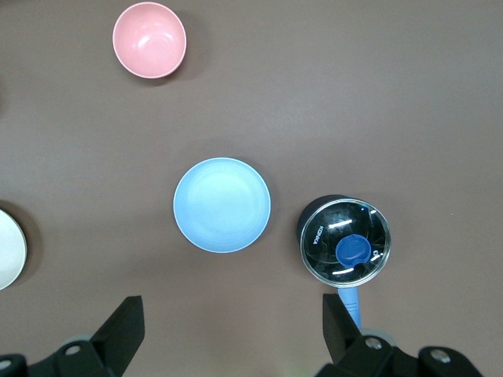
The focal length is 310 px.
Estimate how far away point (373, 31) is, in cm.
60.5
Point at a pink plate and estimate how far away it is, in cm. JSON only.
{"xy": [149, 39], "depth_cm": 59.5}
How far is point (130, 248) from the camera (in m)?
0.657
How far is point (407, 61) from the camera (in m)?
0.612
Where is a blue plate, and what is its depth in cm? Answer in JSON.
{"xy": [222, 198], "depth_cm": 64.1}
